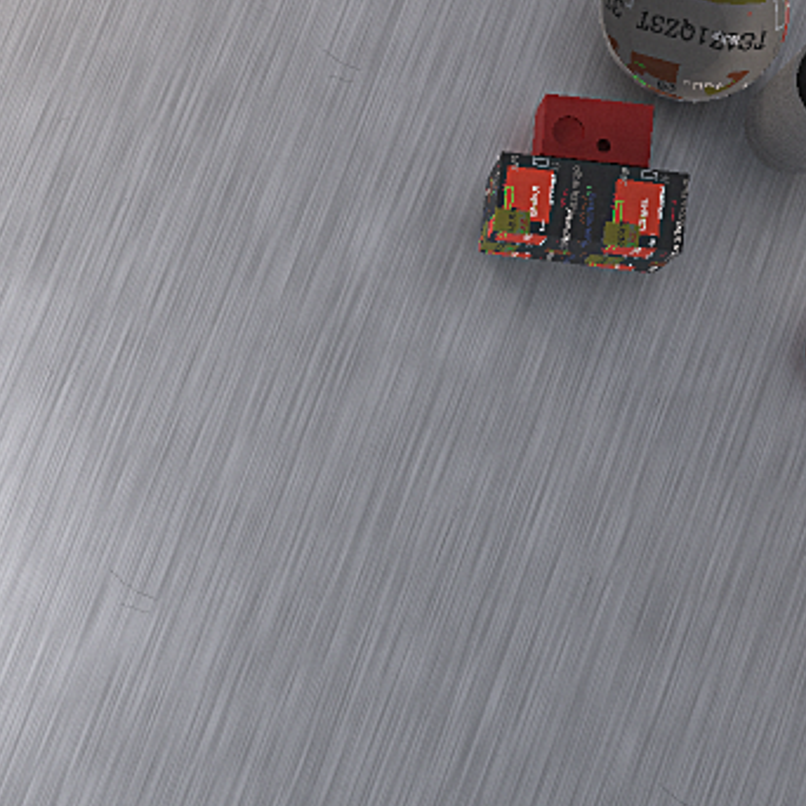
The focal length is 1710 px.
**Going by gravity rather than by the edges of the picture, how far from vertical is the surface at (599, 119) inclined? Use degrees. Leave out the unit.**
90

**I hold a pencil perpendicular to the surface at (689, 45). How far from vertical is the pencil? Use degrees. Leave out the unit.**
0

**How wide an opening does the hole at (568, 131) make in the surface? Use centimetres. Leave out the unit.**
2

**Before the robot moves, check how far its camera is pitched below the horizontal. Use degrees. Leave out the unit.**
84

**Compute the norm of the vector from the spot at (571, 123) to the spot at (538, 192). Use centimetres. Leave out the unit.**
6

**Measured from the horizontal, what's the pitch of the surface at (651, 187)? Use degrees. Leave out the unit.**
0

